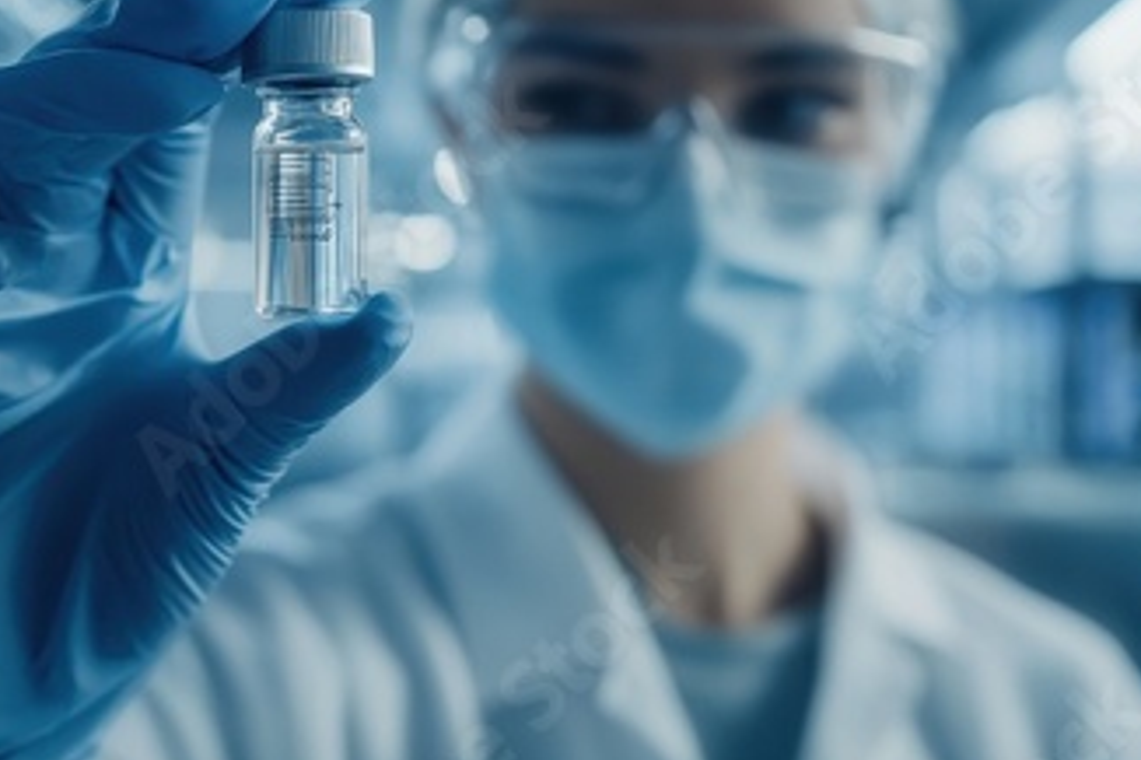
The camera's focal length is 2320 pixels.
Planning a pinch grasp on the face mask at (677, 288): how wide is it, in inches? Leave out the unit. 4.8
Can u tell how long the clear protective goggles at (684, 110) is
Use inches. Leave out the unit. 6.3
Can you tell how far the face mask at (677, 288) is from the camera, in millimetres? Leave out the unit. 762
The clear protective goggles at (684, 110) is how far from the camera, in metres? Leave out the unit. 0.754
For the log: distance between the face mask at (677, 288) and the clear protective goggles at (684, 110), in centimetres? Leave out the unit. 5.9
